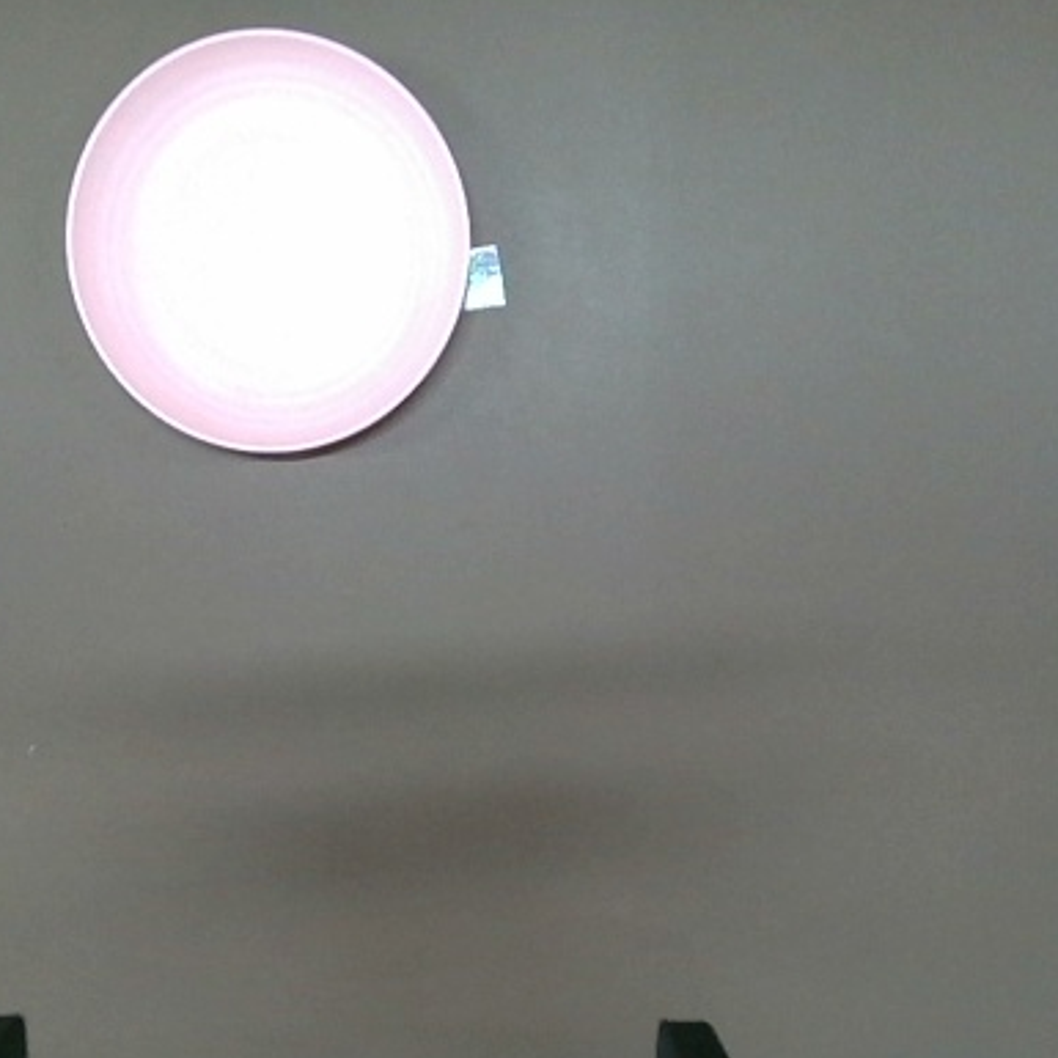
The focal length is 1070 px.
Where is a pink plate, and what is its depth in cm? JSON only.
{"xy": [276, 237], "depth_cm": 53.3}
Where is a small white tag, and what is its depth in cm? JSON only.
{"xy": [485, 273], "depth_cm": 53.7}
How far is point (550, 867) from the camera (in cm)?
59.2
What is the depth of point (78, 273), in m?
0.52
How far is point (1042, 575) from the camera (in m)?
0.55
